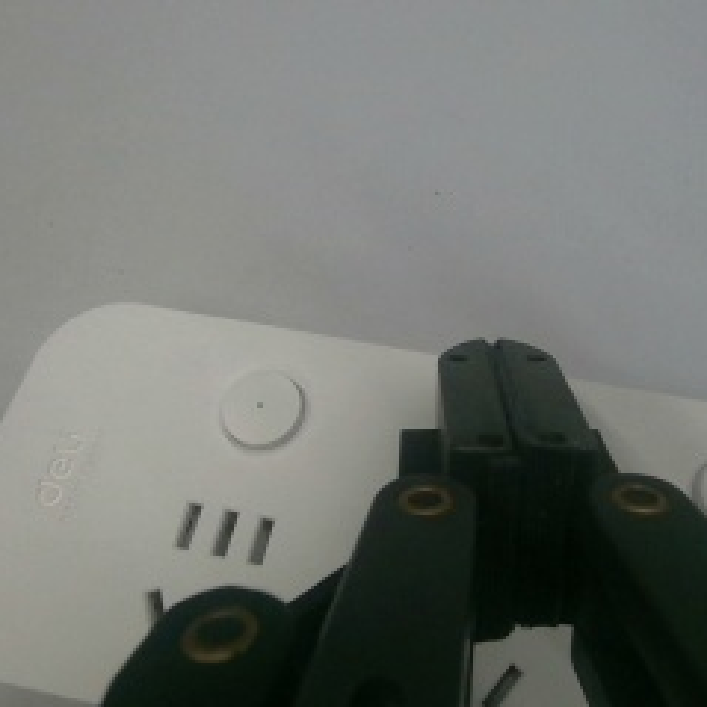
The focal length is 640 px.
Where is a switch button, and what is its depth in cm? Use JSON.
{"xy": [264, 403], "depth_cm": 11.4}
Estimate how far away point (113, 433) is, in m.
0.113
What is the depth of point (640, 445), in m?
0.111
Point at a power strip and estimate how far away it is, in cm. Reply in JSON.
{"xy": [131, 489], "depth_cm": 10.9}
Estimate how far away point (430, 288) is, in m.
0.161
